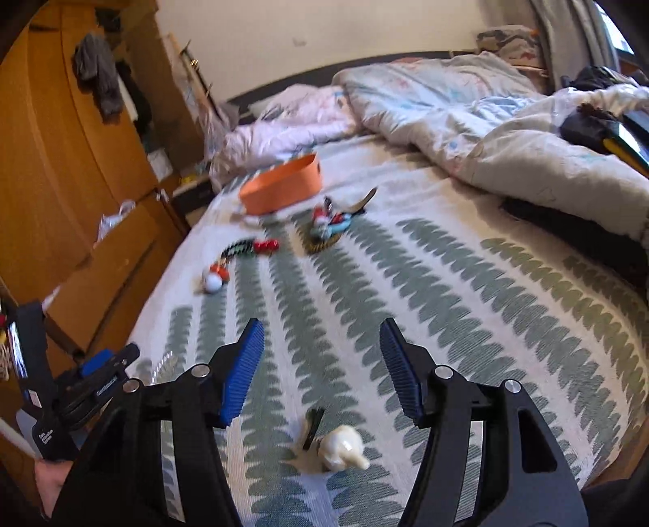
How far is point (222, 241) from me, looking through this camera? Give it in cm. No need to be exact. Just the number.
51
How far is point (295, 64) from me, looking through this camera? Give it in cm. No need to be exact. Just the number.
136
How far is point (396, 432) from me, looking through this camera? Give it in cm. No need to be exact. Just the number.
15
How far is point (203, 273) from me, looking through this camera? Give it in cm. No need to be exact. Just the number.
39
